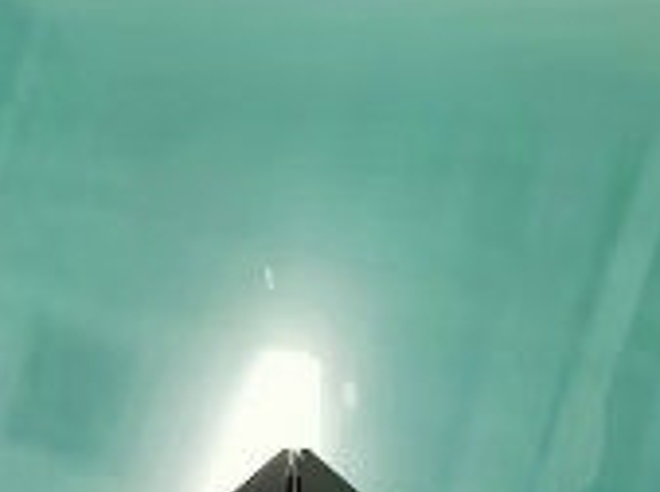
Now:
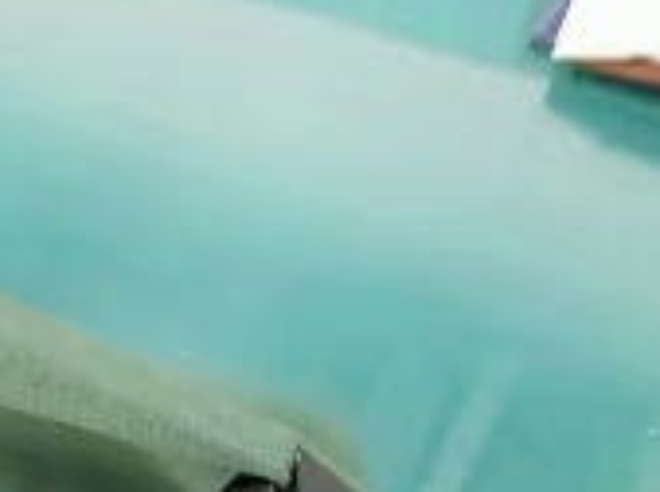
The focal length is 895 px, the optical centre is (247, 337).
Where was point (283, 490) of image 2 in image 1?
on the gripper
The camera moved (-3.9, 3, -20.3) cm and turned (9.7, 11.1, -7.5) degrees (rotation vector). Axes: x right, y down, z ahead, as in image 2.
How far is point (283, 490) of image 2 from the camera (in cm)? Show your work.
Match in image 1: it moves with the camera, so can't triangulate
Estimated depth ≈ 15.1 cm
